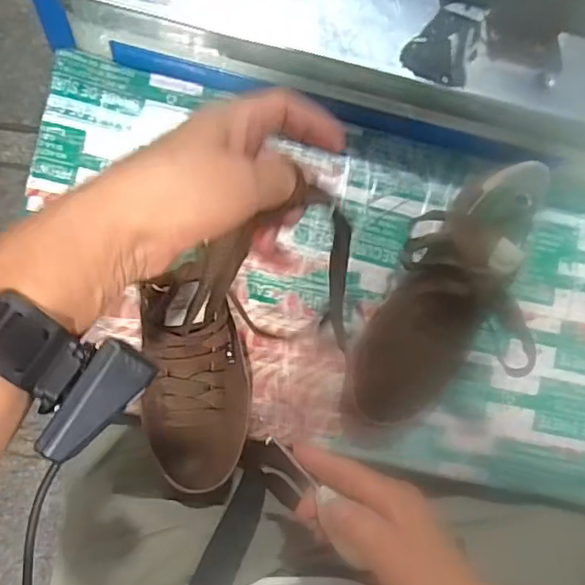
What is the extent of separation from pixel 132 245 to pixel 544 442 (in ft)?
1.514

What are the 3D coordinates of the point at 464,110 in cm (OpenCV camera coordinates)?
(14.5, -15.1, 53.8)

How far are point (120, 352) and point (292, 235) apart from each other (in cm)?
30.2

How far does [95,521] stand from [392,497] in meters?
0.241

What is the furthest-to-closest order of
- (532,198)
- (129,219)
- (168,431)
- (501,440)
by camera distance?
(501,440), (532,198), (168,431), (129,219)

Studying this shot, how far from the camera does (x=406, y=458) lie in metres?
0.542

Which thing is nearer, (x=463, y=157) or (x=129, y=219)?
(x=129, y=219)

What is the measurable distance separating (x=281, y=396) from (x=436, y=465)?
0.548 feet

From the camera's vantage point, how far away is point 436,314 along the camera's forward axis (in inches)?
19.26

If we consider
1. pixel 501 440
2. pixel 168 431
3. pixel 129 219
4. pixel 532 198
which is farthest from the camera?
pixel 501 440

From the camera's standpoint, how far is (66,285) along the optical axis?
0.874ft

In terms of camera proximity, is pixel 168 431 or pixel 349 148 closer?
pixel 168 431

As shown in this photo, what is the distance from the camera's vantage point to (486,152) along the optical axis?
2.004ft

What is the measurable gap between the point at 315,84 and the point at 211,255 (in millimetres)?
225

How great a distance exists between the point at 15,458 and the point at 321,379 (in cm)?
86.5

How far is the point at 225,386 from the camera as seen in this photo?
464 millimetres

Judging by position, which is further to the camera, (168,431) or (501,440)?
(501,440)

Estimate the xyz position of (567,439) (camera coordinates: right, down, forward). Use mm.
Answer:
(266, 150, 565)

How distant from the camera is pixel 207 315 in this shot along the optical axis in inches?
16.70

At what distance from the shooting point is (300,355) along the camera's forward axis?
0.536 metres

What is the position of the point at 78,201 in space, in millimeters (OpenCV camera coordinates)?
(-102, -40, 266)

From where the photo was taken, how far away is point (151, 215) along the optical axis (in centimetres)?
27.7

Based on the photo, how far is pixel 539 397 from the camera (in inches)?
22.32
